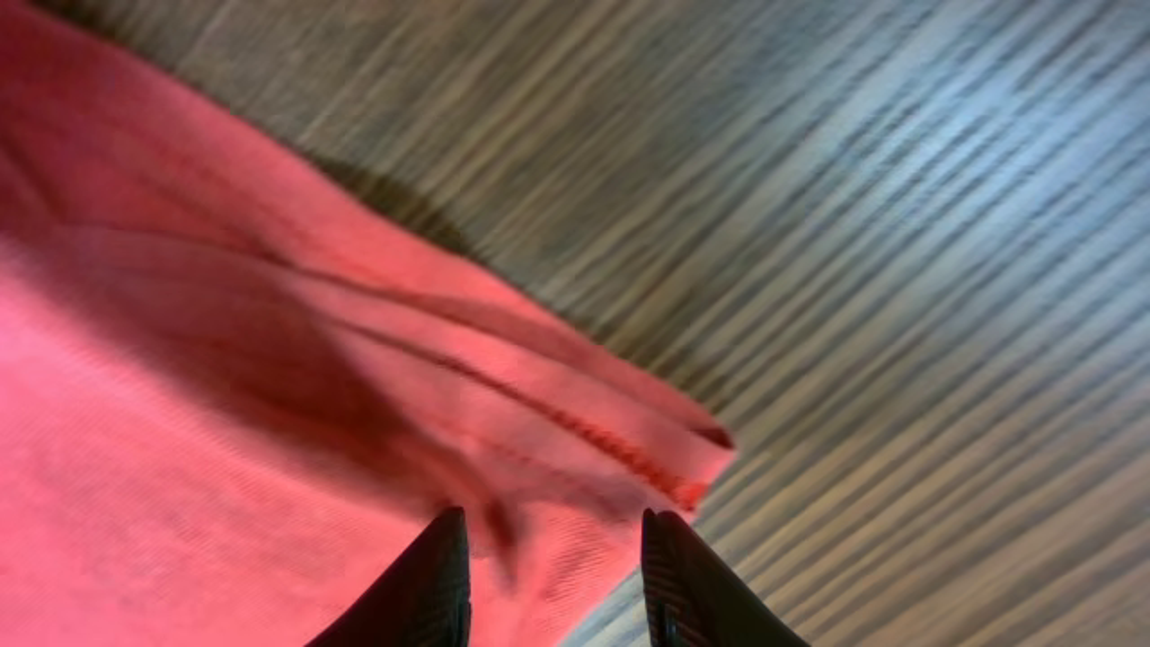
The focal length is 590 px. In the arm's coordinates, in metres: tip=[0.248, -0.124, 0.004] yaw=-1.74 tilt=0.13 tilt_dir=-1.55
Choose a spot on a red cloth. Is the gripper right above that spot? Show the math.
Red cloth: pixel (284, 383)
Where the gripper would land: (558, 474)
Error right in the image ≈ -0.045 m
Error up in the image ≈ 0.022 m
Image right, in the arm's axes = (cos(yaw), sin(yaw)) = (cos(-1.74), sin(-1.74)) = (-0.168, -0.986)
Image up, in the arm's axes = (-sin(yaw), cos(yaw)) = (0.986, -0.168)
Move = error right × image right + error up × image up = -0.045 × (-0.168, -0.986) + 0.022 × (0.986, -0.168) = (0.029, 0.041) m
New position = tip + move = (0.248, -0.124) + (0.029, 0.041) = (0.277, -0.083) m
Distance to move = √(0.029² + 0.041²) = 0.050 m
Lined up (within 0.02 m)? 0.050 ≥ 0.02, so no
